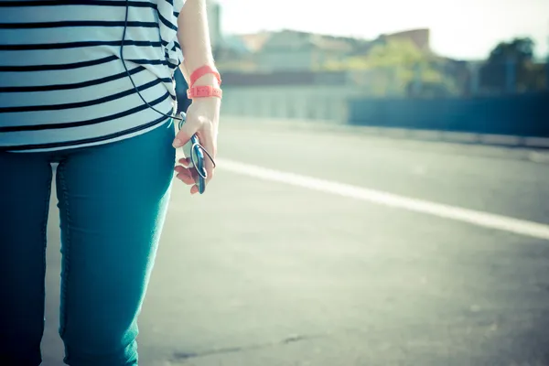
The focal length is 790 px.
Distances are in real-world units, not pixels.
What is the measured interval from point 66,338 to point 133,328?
0.15 meters

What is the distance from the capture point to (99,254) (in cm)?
175

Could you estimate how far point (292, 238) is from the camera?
19.9 ft

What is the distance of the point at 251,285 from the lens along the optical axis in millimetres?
4551

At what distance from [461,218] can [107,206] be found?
5.72 m

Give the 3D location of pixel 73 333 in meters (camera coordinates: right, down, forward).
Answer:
(-0.46, 0.34, 1.81)

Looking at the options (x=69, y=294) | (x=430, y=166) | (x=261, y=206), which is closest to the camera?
(x=69, y=294)

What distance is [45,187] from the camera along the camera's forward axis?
1763 mm

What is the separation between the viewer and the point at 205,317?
3.92 meters

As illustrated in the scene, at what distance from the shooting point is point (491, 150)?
1617 centimetres

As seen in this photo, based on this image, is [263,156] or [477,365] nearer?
[477,365]

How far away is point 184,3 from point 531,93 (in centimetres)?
2066

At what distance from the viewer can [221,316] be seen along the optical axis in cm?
395

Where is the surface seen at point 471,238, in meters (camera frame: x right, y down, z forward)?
(1.52, 0.43, 6.09)

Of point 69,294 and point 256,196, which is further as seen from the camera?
point 256,196

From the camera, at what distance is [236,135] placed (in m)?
20.9

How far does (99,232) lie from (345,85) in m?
50.8

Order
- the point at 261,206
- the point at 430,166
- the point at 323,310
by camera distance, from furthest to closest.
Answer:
the point at 430,166, the point at 261,206, the point at 323,310

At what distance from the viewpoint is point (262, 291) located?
4426 millimetres

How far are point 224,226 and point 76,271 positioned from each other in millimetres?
4828

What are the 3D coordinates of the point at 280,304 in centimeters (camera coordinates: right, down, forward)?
(3, 64, 416)

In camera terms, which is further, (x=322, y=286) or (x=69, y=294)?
(x=322, y=286)

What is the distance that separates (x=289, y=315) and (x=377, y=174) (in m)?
7.14
